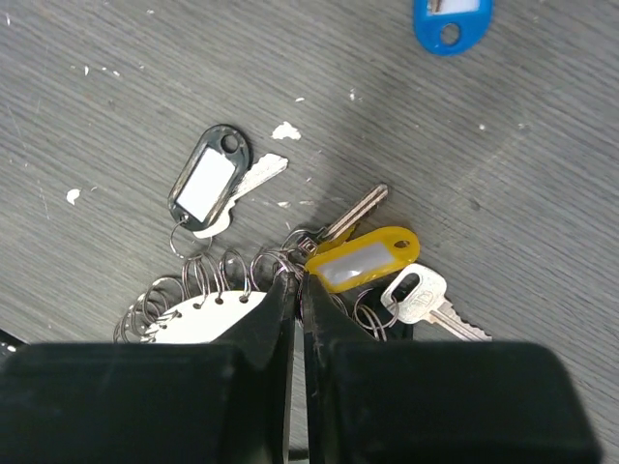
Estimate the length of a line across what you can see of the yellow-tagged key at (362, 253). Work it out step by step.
Real span ≈ 1.7 cm
Edge pixels: (356, 238), (373, 280)
Span in pixels = √((373 - 356)² + (280 - 238)²) = 45 px
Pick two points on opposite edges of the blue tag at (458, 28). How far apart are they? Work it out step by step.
Real span ≈ 2.2 cm
Edge pixels: (413, 28), (487, 28)
Span in pixels = 487 - 413 = 74 px
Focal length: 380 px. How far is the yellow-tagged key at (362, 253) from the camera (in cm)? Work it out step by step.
Depth = focal length · real span / span in pixels = 380 · 1.7 / 45 = 14.4 cm
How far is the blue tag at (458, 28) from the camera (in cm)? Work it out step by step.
Depth = focal length · real span / span in pixels = 380 · 2.2 / 74 = 11.3 cm
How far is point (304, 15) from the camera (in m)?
0.12
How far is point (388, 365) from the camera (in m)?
0.03
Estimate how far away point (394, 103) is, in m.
0.13
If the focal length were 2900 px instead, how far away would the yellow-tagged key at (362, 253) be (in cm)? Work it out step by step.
Depth = focal length · real span / span in pixels = 2900 · 1.7 / 45 = 109.6 cm
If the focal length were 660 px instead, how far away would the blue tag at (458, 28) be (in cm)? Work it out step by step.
Depth = focal length · real span / span in pixels = 660 · 2.2 / 74 = 19.6 cm
